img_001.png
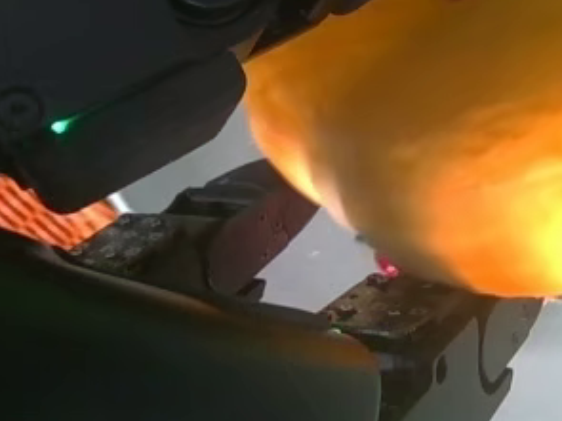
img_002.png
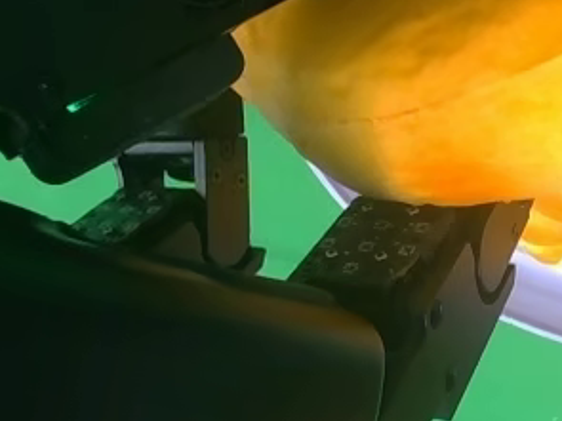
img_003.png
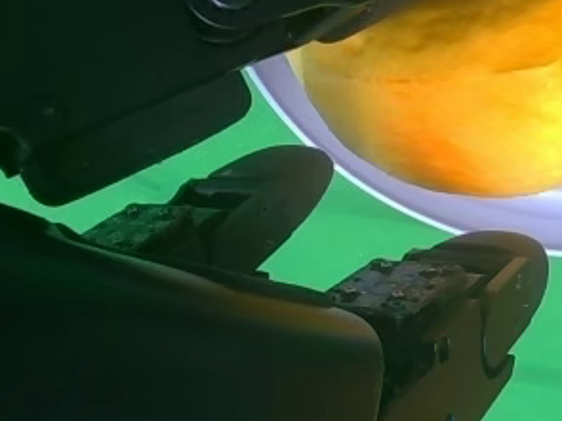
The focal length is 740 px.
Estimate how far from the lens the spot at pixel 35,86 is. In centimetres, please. 7.3 cm
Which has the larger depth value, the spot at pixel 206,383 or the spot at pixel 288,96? the spot at pixel 288,96
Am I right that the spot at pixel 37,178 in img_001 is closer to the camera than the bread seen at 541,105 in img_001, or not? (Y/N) Y
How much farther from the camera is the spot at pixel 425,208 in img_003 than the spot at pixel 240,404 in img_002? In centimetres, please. 17.2 cm
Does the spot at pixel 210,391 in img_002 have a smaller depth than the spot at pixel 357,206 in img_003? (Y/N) Y
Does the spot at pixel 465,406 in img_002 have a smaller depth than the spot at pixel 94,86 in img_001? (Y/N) N
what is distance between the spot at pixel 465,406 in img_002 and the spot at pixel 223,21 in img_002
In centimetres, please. 28.4 cm
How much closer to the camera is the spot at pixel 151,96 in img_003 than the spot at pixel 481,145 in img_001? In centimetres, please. 2.1 cm
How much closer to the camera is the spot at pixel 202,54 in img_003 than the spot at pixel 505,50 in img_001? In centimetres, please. 2.4 cm
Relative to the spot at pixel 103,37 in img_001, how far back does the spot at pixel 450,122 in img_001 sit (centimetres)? 2.9 cm
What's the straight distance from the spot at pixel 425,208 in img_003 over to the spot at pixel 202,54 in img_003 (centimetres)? 16.8 cm
